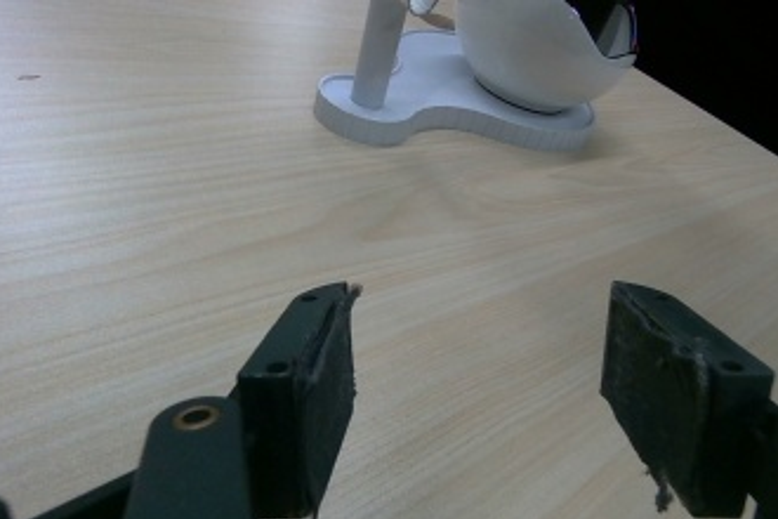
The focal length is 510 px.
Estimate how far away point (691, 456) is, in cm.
7.4
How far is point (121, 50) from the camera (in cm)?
28.5
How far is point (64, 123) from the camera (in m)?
0.224
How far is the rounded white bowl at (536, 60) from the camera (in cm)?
33.8
